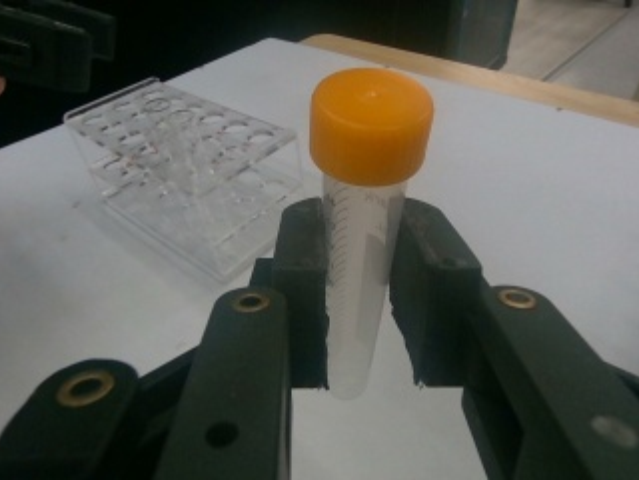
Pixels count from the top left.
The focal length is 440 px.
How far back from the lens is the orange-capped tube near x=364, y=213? 79 mm
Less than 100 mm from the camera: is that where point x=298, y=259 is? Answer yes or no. yes
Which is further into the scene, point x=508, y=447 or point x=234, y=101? point x=234, y=101
